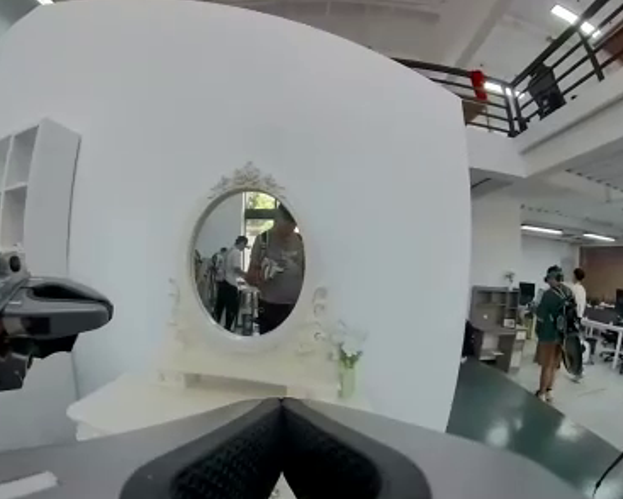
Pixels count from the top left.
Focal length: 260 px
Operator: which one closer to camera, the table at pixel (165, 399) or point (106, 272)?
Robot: The table at pixel (165, 399).
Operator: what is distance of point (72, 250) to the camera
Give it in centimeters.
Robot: 95.7 centimeters.
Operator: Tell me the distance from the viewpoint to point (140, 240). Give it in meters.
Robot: 0.956 meters.
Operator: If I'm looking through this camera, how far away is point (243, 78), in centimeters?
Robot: 98.1 centimeters.
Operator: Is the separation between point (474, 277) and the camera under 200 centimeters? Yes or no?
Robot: No.
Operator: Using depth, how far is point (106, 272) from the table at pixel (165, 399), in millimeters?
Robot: 656 millimeters.
